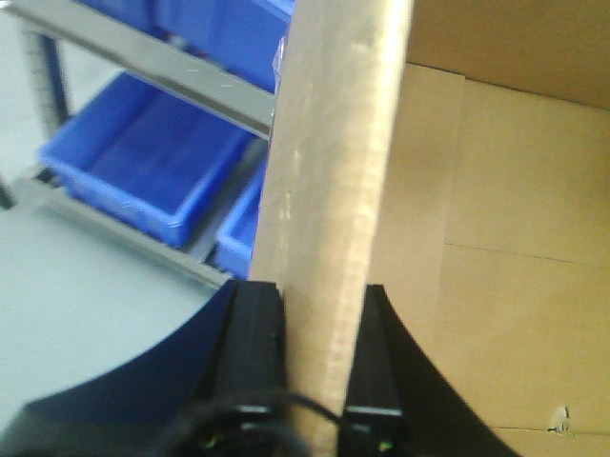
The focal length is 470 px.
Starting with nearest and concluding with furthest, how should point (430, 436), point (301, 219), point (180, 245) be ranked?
point (430, 436) < point (301, 219) < point (180, 245)

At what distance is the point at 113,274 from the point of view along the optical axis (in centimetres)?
130.3

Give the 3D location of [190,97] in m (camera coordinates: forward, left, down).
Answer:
(0.802, 0.178, -0.188)

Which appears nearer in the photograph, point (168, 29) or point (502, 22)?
point (502, 22)

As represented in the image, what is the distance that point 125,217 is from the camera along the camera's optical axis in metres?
1.156

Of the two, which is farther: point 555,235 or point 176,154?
point 176,154

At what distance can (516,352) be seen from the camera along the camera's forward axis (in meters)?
0.338

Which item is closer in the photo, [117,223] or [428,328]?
[428,328]

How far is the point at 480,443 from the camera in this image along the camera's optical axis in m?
0.065

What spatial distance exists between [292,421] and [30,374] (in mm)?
1287

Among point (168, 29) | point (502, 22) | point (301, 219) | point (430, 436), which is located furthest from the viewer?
point (168, 29)

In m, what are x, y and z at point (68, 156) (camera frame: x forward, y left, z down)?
(1.124, 0.537, -0.122)

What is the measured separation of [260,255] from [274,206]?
0.030 meters

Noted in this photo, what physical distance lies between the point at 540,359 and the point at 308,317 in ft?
1.056

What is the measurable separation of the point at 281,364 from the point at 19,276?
1390mm

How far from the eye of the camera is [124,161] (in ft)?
4.107

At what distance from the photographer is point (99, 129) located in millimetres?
1191

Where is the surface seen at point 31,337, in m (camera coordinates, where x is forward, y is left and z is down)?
(1.198, 0.663, 0.327)

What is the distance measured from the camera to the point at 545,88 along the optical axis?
0.350 m

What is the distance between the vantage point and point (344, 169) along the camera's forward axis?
0.262ft

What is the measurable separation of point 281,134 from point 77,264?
4.230 feet

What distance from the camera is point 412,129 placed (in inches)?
13.28

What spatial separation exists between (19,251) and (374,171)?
1.430 metres
